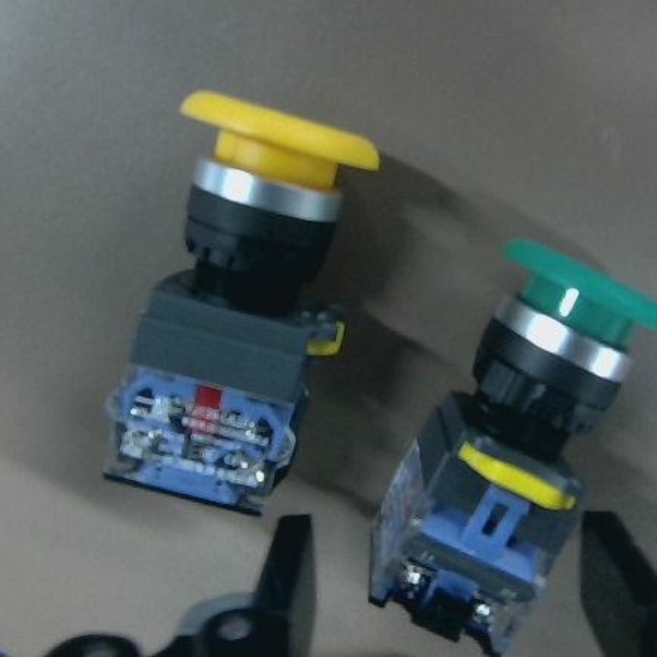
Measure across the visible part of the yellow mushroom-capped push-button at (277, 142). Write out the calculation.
Physical size ~ 1.2 cm
Endpoints: (267, 178), (286, 115)
Size in the image = sqrt((286 - 267)**2 + (178 - 115)**2) = 66 px
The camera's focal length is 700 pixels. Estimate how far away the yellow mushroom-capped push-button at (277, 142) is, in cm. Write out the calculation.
Distance = focal length * physical size / size in the image = 700 * 1.2 / 66 = 12.7 cm
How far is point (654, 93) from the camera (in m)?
0.16
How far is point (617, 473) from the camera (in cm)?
17.2
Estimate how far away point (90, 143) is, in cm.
15.9
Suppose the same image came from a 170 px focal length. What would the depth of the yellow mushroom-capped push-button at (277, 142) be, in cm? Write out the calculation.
Distance = focal length * physical size / size in the image = 170 * 1.2 / 66 = 3.1 cm
